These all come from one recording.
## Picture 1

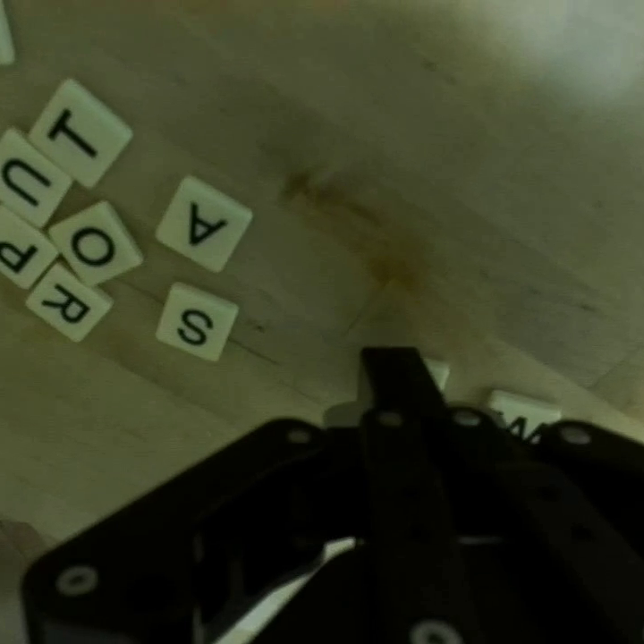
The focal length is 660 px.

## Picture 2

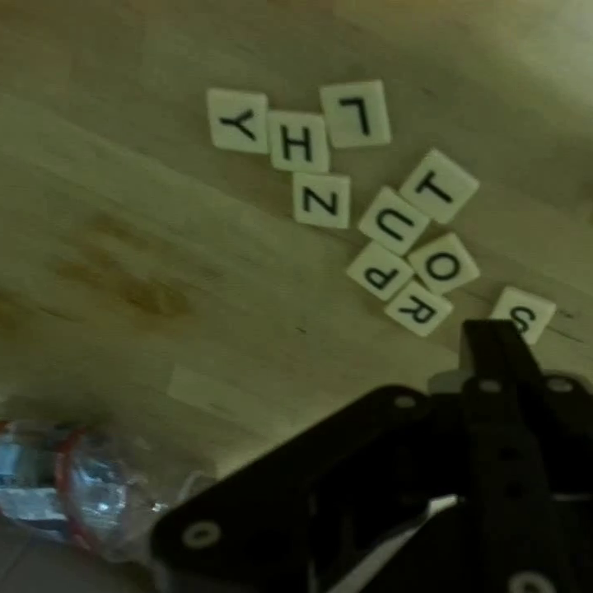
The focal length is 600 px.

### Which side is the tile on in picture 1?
left

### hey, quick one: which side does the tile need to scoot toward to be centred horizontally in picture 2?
left

